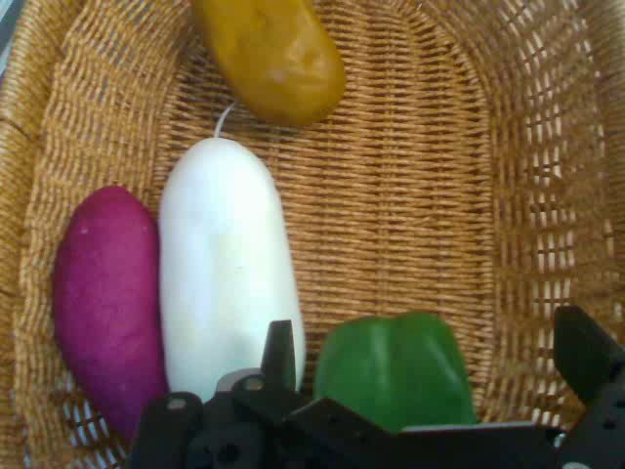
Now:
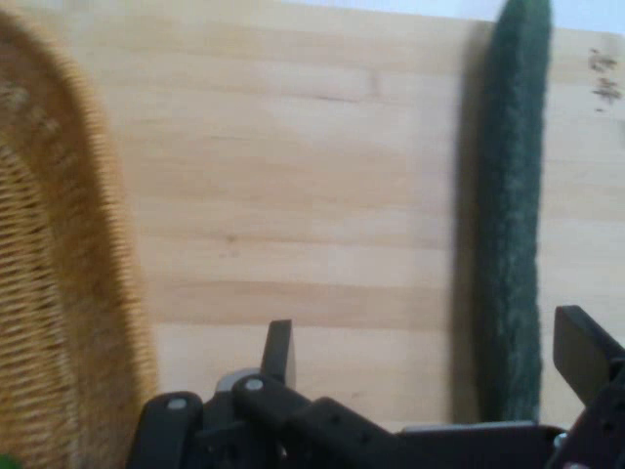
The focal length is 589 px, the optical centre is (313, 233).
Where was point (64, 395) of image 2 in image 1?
[483, 301]
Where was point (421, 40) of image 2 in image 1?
out of view
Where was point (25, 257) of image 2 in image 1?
[464, 154]
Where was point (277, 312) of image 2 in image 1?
out of view
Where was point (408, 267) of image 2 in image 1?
out of view
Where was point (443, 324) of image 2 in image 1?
out of view
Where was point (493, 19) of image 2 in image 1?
out of view
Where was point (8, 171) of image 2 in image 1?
[460, 65]
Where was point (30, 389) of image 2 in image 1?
[450, 285]
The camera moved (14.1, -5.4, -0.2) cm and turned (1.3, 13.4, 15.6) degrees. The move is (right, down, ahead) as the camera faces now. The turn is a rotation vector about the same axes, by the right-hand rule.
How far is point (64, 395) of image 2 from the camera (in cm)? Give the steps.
In image 1: (483, 301)
Lens distortion: small
Corrected for the turn = (483, 301) rotated by (-1.3, -13.4, -15.6) degrees = (356, 283)
Disparity in x = 356 - 64 = 292 px
Pixels from centre = 356 - 313 = 43 px
Depth = (focal length * move right - pixels from centre * move ahead) / disparity = (589 * 14.1 - 43 * (-0.2)) / 292 = (8304.9 - (-8.6)) / 292 = 8313.5 / 292 = 28.5 cm
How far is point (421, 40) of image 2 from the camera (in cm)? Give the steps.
In image 1: out of view, so can't triangulate
Depth by eye ~ 39.6 cm
